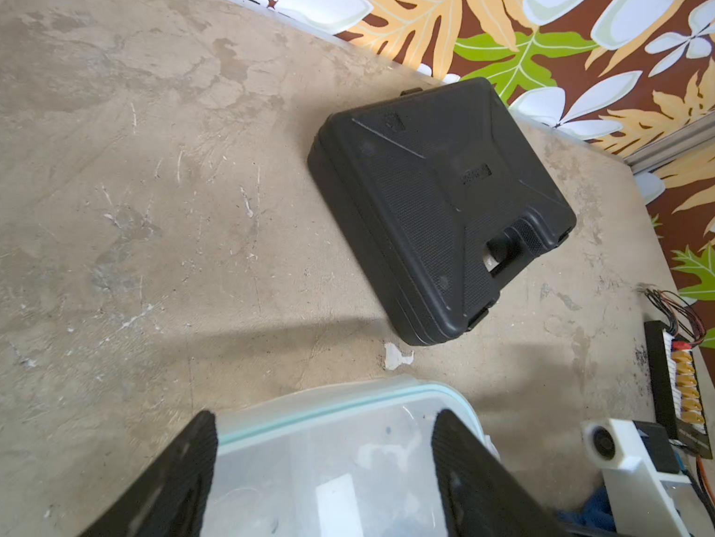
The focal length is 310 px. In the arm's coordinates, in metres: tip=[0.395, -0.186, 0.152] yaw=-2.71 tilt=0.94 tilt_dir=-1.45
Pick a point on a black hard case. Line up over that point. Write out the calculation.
Black hard case: at (437, 187)
Where the gripper would land: (251, 412)
Offset right in the picture ≈ 0.124 m
Offset up in the picture ≈ 0.157 m
Picture right, in the arm's axes = (cos(yaw), sin(yaw)) = (cos(-2.71), sin(-2.71)) = (-0.908, -0.418)
Picture up, in the arm's axes = (-sin(yaw), cos(yaw)) = (0.418, -0.908)
Move = offset right · picture right + offset up · picture up = 0.124 · (-0.908, -0.418) + 0.157 · (0.418, -0.908) = (-0.047, -0.194) m
New position = tip + move = (0.395, -0.186) + (-0.047, -0.194) = (0.348, -0.380) m
Distance to move = √((-0.047)² + (-0.194)²) = 0.200 m
Already lined up (within 0.02 m)? 0.200 ≥ 0.02, so no
